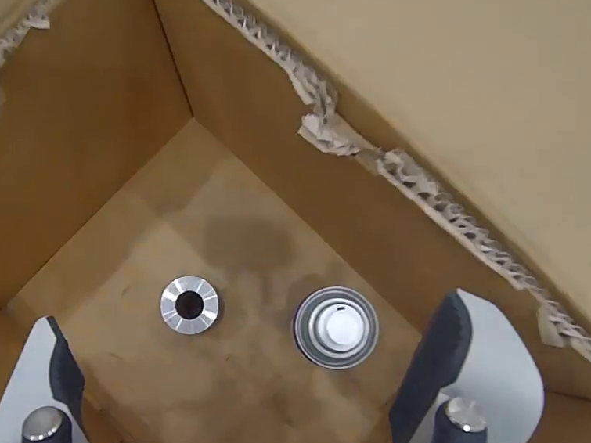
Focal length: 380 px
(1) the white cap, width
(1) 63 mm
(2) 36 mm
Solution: (2) 36 mm
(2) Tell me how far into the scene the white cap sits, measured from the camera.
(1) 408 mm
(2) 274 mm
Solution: (2) 274 mm
